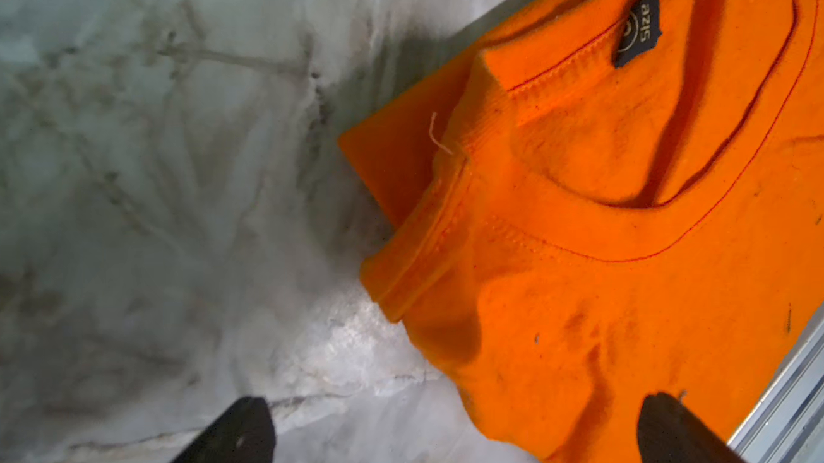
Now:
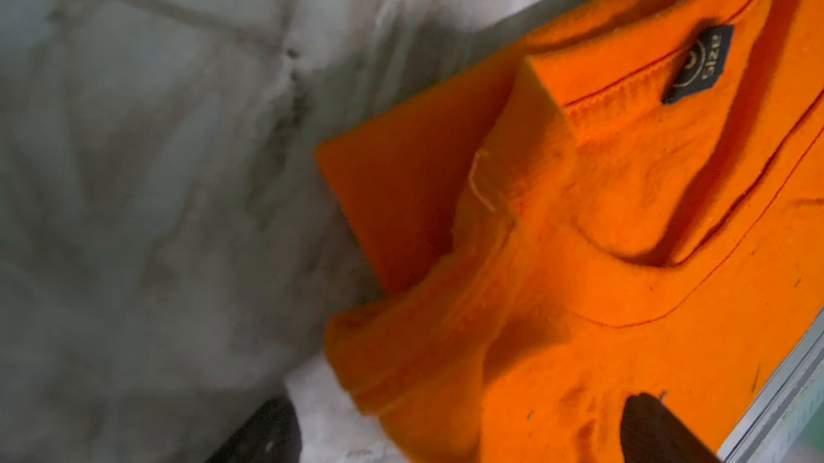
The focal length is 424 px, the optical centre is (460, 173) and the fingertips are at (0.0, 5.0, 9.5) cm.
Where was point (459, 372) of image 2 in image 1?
[451, 272]
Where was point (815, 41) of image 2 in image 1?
out of view
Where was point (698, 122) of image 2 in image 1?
[653, 78]
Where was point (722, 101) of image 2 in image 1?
[670, 57]
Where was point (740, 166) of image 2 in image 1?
[704, 111]
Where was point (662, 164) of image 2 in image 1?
[627, 119]
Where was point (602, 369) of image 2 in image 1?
[599, 298]
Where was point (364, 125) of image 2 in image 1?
[370, 118]
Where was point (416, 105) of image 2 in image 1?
[406, 97]
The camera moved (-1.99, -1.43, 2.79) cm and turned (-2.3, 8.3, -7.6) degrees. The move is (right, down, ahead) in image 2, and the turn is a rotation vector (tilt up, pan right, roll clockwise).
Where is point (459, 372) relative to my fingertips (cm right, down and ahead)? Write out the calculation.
Match in image 1: (451, 272)
Lens distortion: small
With the camera's turn undone = (451, 272) rotated by (2.3, -8.3, 7.6) degrees = (377, 249)
Disparity in y = 249 - 372 = -123 px
Pixels from centre = 249 - 173 = 76 px
Depth = (focal length · move down - pixels from centre · move ahead) / disparity = (424 · (-1.43) - 76 · 2.79) / (-123) = (-606.32 - 212.04) / (-123) = -818.36 / (-123) = 6.7 cm
Right of the camera ≈ 0.0 cm
Down from the camera ≈ 2.9 cm
Offset = (right, down, depth) - fingertips = (0.0, 2.9, 6.7) - (0.0, 5.0, 9.5) = (0.0, -2.1, -2.8) cm
Between the fingers? no
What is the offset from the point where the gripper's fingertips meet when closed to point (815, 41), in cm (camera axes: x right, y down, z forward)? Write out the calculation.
Match in image 1: out of view, so can't triangulate
Depth ≈ 14.3 cm
Right of the camera ≈ 12.0 cm
Down from the camera ≈ -4.2 cm
Offset = (right, down, depth) - fingertips = (12.0, -4.2, 14.3) - (0.0, 5.0, 9.5) = (12.0, -9.2, 4.8) cm
Between the fingers? no
